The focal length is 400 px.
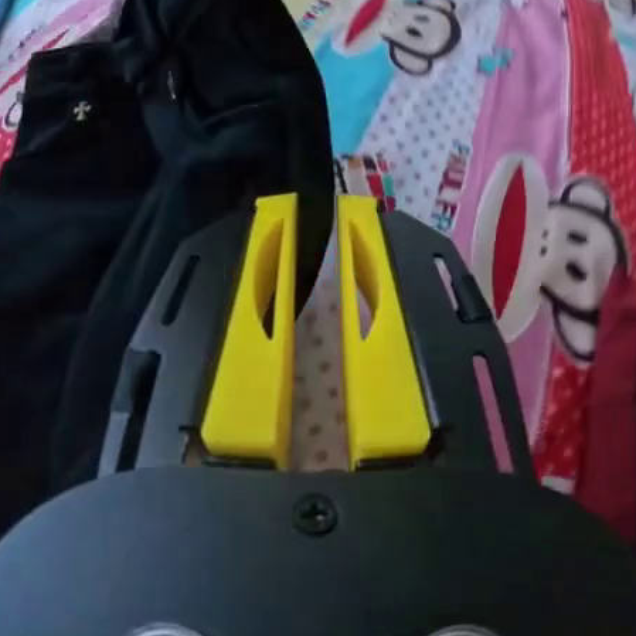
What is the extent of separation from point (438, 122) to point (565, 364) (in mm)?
323

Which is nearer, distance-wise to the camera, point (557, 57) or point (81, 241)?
point (81, 241)

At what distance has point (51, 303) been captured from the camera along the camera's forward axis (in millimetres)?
343

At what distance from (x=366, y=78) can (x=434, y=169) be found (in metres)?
0.171

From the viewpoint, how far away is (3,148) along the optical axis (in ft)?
1.354

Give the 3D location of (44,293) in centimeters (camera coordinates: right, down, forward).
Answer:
(-26.8, -1.0, 34.2)

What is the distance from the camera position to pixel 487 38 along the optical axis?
50.5 cm

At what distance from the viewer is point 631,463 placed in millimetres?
304

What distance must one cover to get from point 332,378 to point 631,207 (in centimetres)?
43.2

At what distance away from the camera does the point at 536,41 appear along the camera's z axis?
1.658 ft

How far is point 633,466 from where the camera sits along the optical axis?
11.87 inches

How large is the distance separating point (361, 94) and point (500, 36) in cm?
30.9

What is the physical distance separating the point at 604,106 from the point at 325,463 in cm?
62.0

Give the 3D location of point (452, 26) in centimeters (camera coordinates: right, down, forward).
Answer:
(22.9, -46.5, 51.2)

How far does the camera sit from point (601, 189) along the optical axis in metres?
0.417

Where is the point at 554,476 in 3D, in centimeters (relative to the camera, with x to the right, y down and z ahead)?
(21.0, 15.5, 32.3)

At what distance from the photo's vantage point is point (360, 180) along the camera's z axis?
40.9 cm

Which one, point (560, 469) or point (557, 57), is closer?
point (560, 469)

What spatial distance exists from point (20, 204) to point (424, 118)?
0.506 metres

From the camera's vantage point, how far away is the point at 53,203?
371mm
